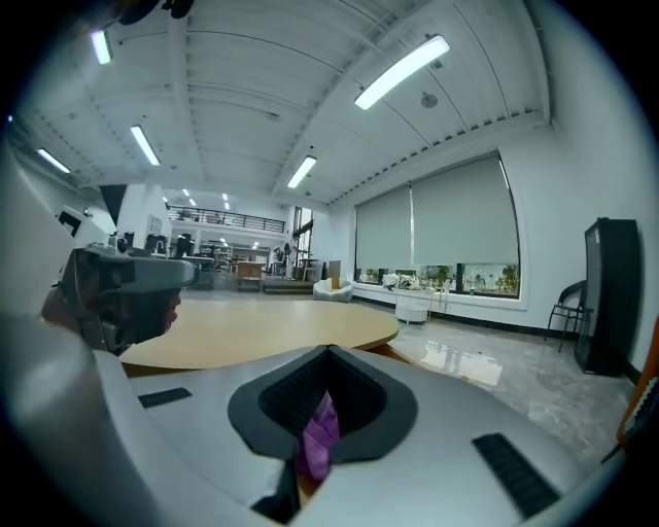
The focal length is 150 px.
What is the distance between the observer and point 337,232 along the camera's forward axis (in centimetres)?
472.0

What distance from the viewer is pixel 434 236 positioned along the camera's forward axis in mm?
2441

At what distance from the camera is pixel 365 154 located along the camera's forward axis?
2590 mm

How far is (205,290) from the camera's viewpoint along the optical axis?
10.335 ft

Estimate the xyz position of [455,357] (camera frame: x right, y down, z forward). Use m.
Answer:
(1.017, 0.729, 0.947)

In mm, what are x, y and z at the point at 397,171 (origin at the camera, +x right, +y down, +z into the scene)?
(1396, -1996, 2744)

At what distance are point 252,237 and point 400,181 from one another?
490.1 cm

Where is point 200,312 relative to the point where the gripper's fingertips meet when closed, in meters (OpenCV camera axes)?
(-0.417, 0.092, 0.301)

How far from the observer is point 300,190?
4.167 metres

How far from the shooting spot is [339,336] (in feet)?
1.182

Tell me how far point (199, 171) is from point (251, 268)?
107.64 inches

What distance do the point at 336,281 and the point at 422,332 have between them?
2.317 m

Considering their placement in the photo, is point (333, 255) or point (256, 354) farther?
point (333, 255)

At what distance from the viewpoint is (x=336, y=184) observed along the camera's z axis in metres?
3.779

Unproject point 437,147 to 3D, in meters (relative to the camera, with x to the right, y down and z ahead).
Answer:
(1.874, -2.115, 1.987)

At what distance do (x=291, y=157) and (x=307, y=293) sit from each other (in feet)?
10.935

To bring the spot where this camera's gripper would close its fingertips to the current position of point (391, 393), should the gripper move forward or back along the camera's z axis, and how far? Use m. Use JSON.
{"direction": "back", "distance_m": 0.036}

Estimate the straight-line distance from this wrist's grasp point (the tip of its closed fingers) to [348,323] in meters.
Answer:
0.382

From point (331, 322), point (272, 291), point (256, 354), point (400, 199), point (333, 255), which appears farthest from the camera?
point (333, 255)

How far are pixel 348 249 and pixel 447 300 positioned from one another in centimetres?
274.0

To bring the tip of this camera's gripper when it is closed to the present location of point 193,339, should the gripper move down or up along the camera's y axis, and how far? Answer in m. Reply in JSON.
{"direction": "down", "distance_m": 0.094}

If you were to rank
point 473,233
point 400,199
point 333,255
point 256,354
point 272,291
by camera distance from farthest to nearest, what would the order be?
point 333,255
point 272,291
point 400,199
point 473,233
point 256,354

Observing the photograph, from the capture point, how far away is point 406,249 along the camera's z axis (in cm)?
294.9

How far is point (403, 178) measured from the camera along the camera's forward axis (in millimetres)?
2831

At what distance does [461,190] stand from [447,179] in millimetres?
362

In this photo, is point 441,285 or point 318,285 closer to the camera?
point 441,285

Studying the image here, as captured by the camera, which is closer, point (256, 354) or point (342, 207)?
point (256, 354)
